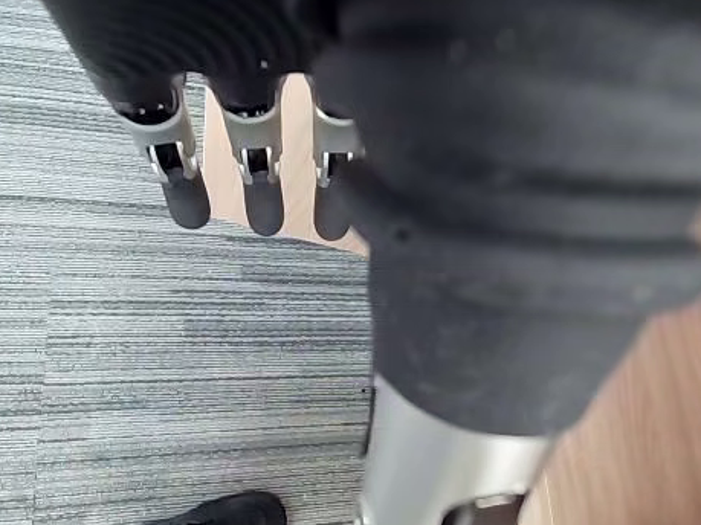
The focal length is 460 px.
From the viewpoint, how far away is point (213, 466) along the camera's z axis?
528 millimetres

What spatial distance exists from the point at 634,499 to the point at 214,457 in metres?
0.551

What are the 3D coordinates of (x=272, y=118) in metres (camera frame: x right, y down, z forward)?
(-0.022, -0.041, 0.138)

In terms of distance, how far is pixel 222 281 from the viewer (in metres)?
0.610

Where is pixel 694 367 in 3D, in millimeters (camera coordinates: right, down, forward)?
(511, 158, 721)

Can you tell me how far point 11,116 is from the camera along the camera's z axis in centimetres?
59.9

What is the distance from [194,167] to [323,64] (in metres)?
0.113

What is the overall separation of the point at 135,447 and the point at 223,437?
10.2 centimetres

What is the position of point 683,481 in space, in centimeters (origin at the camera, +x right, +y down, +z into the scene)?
(45.7, 30.2, 64.7)

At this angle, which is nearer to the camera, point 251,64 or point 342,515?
point 251,64

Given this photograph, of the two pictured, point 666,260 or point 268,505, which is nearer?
point 666,260

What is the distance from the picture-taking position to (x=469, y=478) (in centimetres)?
6.9

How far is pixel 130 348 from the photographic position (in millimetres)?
545

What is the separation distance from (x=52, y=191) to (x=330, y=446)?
48.1 centimetres

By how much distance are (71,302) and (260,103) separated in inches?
20.92

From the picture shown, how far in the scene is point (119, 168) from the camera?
24.39 inches

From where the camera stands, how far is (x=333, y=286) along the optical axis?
659mm

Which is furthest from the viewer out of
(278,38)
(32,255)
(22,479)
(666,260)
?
(32,255)

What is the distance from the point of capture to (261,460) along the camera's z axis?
1.797 ft

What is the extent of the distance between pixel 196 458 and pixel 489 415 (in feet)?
1.802

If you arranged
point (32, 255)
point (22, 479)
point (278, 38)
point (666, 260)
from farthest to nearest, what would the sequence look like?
point (32, 255), point (22, 479), point (278, 38), point (666, 260)

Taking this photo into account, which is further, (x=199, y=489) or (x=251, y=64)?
(x=199, y=489)

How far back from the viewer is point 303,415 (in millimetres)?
582
